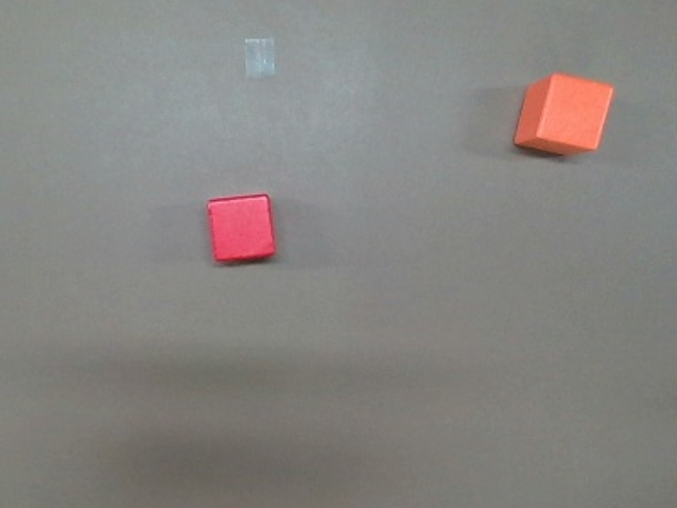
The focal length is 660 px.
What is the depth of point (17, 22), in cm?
53.4
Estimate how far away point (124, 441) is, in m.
0.60
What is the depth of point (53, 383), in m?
0.59
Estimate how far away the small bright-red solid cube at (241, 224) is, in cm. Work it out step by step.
Real span ≈ 5.0 cm
Edges: (238, 197), (245, 260)
Apparent span = sqrt((245 - 238)^2 + (260 - 197)^2) = 63 px
Distance from the camera = focal length * real span / apparent span = 660 * 5.0 / 63 = 52.4 cm
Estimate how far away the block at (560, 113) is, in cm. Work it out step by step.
Real span ≈ 6.2 cm
Edges: (523, 105), (604, 123)
Apparent span = sqrt((604 - 523)^2 + (123 - 105)^2) = 83 px
Distance from the camera = focal length * real span / apparent span = 660 * 6.2 / 83 = 49.3 cm
